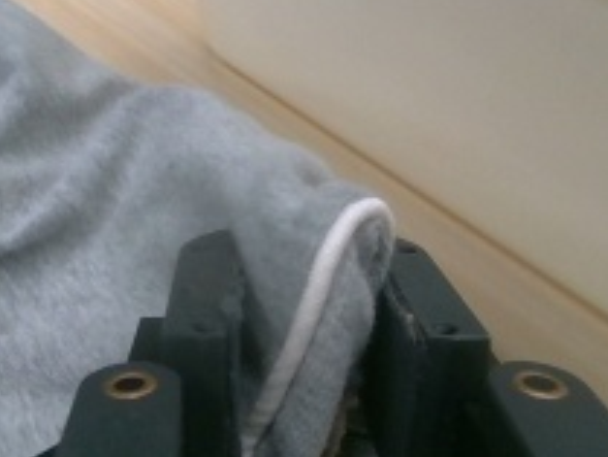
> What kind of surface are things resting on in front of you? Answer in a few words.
A light wood-look surface
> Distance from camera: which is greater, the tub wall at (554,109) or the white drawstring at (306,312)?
The tub wall
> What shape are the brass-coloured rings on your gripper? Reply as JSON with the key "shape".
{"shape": "round"}
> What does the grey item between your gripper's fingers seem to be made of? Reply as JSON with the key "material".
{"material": "fabric"}
